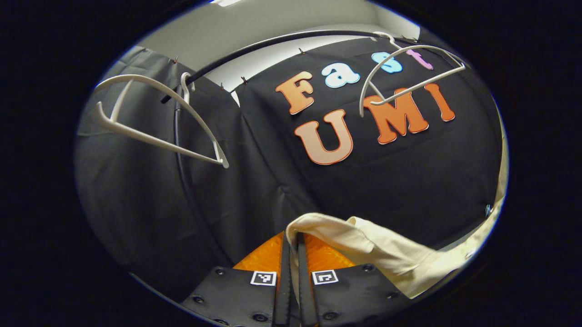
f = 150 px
- Please determine whether pixel x=203, y=78 is closer to the camera than pixel x=228, y=68.
- yes
- Please determine whether pixel x=210, y=181 is closer to the camera than pixel x=221, y=109.
- yes
- Please determine whether pixel x=348, y=169 is closer to the camera than pixel x=276, y=135.
- yes
- In this picture, how far from the camera is pixel x=289, y=84? Measure in millimetres. Roughly is fine.
- 846 mm
- How far is pixel x=348, y=169 located from pixel x=228, y=68? Measure in millimetres. Roughly is fine.
- 2199 mm
